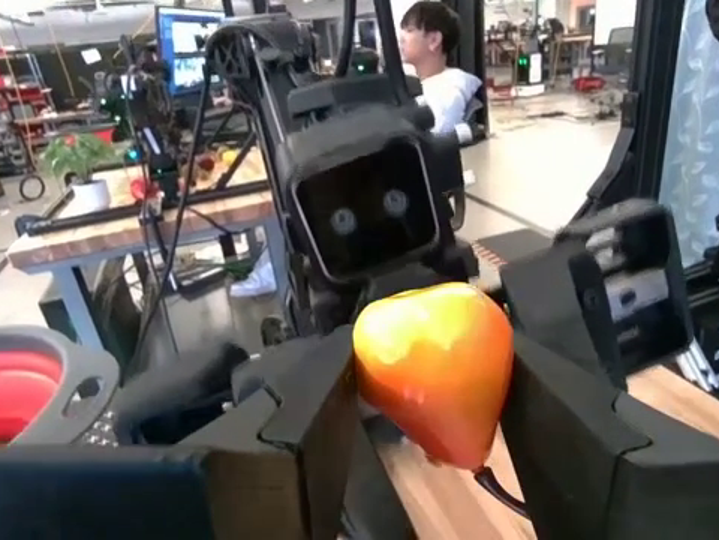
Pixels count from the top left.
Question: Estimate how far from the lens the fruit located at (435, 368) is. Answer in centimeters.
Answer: 8.3 centimeters.

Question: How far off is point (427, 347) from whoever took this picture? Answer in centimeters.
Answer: 8.4 centimeters.

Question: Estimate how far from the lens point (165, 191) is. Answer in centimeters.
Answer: 151.6 centimeters.

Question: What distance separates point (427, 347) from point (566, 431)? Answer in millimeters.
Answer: 26 millimeters.

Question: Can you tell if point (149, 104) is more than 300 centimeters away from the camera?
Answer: No.

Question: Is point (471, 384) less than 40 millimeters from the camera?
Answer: No.

